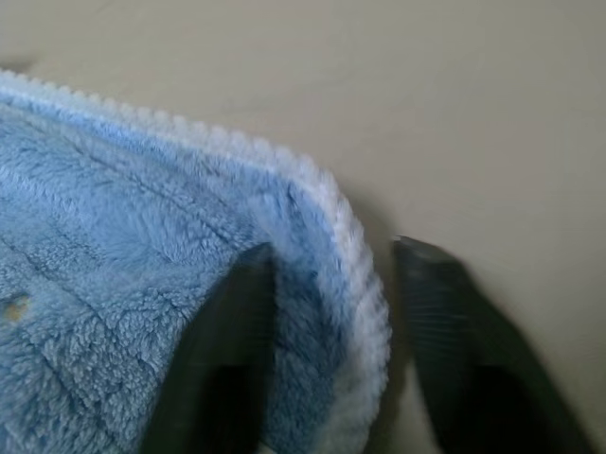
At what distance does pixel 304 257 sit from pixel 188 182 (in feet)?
0.133

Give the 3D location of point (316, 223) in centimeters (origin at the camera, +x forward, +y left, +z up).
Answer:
(9.2, -0.4, 0.1)

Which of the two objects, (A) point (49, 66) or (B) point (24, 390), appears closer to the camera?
(B) point (24, 390)

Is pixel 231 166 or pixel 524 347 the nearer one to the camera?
pixel 524 347

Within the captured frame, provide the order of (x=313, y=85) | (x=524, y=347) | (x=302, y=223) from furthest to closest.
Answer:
(x=313, y=85), (x=302, y=223), (x=524, y=347)

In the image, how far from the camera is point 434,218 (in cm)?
10.6

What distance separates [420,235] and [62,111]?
12.2cm

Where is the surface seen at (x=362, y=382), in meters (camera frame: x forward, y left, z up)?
(0.078, -0.013, -0.033)

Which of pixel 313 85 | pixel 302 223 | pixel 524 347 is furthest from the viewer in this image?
pixel 313 85

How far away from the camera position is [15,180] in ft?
0.377

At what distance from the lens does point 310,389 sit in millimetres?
81

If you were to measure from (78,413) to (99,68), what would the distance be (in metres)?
0.151

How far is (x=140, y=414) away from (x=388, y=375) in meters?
0.052

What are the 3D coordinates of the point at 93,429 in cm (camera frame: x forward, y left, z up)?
(7.4, 4.2, -4.1)

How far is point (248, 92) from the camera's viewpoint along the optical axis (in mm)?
147

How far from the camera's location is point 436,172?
0.114m

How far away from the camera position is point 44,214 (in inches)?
4.33

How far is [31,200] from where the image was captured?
0.368 feet

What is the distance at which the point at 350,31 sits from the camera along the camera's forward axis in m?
0.161

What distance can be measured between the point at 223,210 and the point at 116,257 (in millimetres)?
32

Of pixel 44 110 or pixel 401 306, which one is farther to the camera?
pixel 44 110

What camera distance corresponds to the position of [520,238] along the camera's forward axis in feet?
0.325

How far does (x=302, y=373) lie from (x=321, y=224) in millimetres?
35
